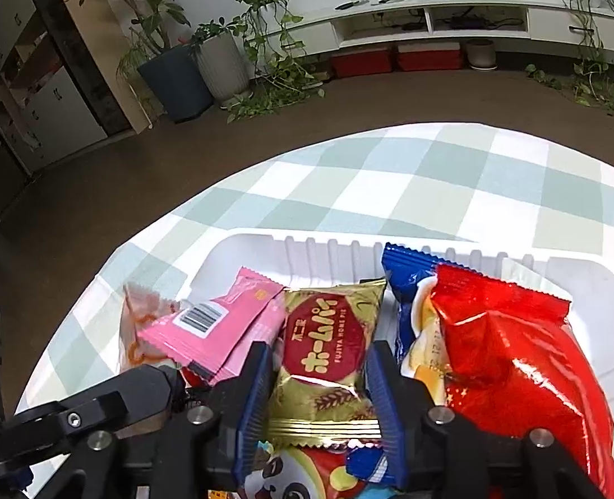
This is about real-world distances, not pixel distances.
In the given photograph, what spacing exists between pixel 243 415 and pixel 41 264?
2389mm

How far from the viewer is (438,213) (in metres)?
0.23

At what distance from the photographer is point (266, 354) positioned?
10.6 centimetres

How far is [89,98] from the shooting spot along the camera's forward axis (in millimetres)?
2495

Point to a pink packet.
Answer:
(227, 329)

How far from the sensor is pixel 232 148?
1.68m

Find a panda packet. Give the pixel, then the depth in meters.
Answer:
(306, 497), 0.093 meters

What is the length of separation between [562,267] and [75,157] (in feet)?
14.13

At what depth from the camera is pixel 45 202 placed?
102.64 inches

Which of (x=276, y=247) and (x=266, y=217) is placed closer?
(x=276, y=247)

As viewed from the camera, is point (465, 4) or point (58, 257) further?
point (58, 257)

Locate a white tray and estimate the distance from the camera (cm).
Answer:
(591, 278), 13.5 cm

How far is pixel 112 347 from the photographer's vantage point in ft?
0.79

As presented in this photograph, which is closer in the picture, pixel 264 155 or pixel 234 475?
pixel 234 475

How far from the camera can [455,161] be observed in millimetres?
260

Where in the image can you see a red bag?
(518,368)

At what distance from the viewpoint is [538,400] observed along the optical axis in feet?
0.23

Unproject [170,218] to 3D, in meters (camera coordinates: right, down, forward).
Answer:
(-0.146, -0.034, 0.347)

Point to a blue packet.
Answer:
(403,278)

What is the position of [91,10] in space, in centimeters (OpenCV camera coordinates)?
(-176.6, -196.0, 186.7)

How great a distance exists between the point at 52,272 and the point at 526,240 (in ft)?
7.08

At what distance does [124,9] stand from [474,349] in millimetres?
3150
